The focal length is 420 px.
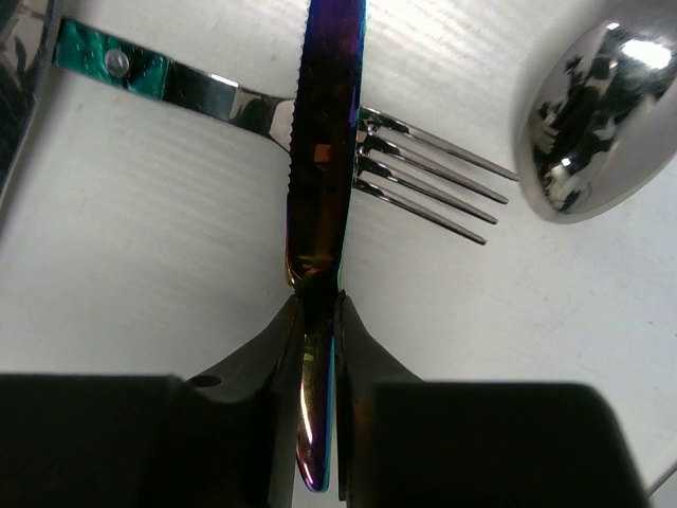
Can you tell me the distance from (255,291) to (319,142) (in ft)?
0.19

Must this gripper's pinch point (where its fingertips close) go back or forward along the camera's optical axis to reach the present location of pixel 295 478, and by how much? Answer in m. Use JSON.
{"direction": "forward", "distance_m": 0.031}

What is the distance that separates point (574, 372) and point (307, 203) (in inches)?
5.12

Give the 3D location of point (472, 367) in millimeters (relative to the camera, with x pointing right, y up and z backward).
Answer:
(53, -43, -164)

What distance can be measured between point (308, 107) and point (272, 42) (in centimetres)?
2.1

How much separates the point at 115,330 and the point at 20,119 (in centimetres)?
7.5

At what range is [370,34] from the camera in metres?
0.12

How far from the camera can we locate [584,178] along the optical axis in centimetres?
13.0

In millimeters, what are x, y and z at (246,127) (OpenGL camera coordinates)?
(-27, 40, -123)

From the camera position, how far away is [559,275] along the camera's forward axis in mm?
149

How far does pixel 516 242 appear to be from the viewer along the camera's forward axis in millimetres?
143

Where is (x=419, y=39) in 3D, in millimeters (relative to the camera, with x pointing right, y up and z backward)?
(23, 63, -117)

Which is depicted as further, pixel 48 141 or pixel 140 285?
pixel 140 285

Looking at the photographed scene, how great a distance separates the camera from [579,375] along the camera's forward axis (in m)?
0.17

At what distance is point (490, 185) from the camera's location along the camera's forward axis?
0.14 m

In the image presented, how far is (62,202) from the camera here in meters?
0.13

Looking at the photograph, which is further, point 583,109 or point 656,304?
point 656,304

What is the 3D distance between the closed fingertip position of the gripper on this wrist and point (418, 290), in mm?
35

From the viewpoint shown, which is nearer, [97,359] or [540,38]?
[540,38]

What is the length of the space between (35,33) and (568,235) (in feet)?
0.56

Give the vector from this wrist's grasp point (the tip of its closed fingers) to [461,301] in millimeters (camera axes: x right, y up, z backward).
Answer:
(51, 2, -2)

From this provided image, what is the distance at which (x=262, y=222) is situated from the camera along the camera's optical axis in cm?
13.7

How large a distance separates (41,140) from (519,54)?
0.474 feet

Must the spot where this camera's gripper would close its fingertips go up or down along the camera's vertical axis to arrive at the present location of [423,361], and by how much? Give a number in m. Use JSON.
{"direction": "down", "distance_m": 0.023}

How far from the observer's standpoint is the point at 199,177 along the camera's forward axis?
13.0 centimetres
